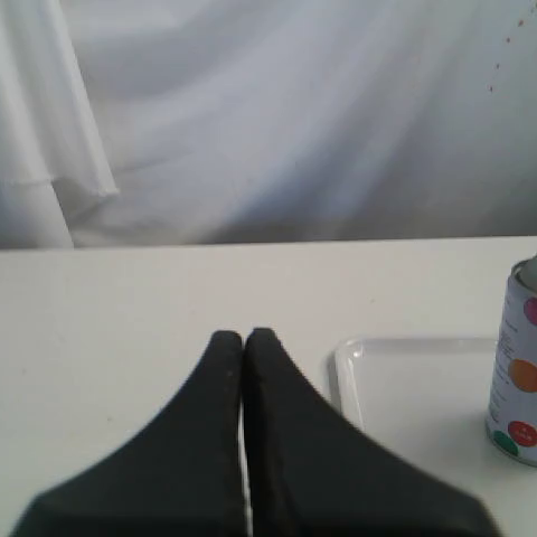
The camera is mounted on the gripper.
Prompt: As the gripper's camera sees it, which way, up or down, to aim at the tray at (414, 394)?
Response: Down

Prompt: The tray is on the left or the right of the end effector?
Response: Right

